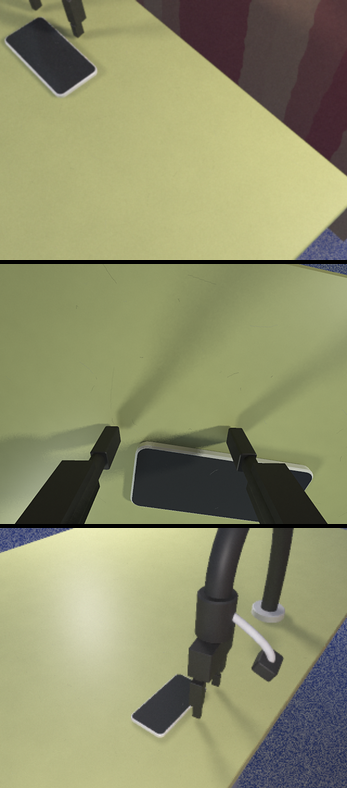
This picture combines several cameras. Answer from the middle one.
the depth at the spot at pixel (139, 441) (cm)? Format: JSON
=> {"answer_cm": 15.9}
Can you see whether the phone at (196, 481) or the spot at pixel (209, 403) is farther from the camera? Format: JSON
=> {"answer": "phone at (196, 481)"}
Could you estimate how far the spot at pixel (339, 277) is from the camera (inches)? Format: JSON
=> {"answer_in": 4.2}
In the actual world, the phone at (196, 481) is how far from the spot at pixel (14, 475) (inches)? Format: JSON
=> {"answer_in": 7.0}
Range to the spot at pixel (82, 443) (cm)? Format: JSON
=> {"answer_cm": 16.1}
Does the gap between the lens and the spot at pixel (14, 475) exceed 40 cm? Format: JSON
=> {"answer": false}
